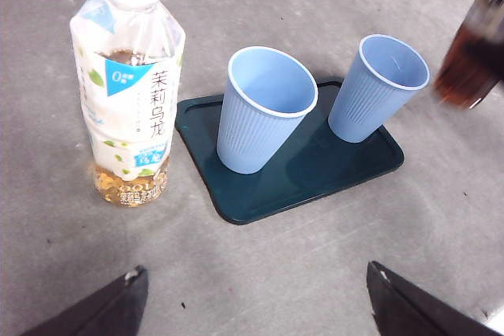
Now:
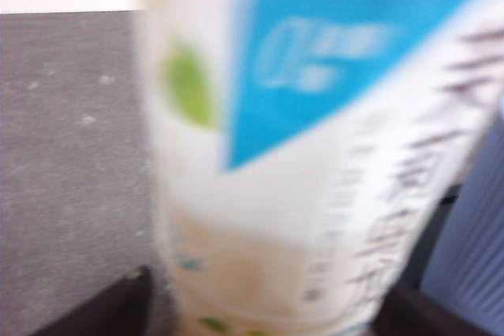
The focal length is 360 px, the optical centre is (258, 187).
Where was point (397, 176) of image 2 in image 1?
[152, 98]
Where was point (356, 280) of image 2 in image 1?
[153, 126]
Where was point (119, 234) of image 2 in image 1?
[40, 116]
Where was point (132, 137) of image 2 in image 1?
[31, 46]
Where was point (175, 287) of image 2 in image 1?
[92, 132]
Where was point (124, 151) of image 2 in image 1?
[28, 58]
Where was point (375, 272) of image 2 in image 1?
[158, 124]
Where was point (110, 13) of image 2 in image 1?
out of view
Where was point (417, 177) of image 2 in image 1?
[157, 98]
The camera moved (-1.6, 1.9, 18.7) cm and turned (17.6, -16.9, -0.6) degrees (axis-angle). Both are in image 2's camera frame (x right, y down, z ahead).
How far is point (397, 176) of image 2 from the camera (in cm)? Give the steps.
In image 1: (152, 98)
Lens distortion: small
Without the rotation = (152, 98) rotated by (-17.6, 16.9, 0.6) degrees = (263, 212)
Parallax in x = 263 − 397 = -134 px
Pixels from centre = 263 − 258 = 5 px
Depth = (focal length × move right − pixels from centre × move ahead) ÷ parallax = (360 × (-1.6) − 5 × 18.7) ÷ (-134) = (-576 − 93.5) ÷ (-134) = -669.5 ÷ (-134) = 5.0 cm
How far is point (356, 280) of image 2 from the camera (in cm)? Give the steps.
In image 1: (153, 126)
Lens distortion: small
Without the rotation = (153, 126) rotated by (-17.6, 16.9, 0.6) degrees = (263, 238)
Parallax in x = 263 − 356 = -93 px
Pixels from centre = 263 − 258 = 5 px
Depth = (focal length × move right − pixels from centre × move ahead) ÷ parallax = (360 × (-1.6) − 5 × 18.7) ÷ (-93) = (-576 − 93.5) ÷ (-93) = -669.5 ÷ (-93) = 7.2 cm
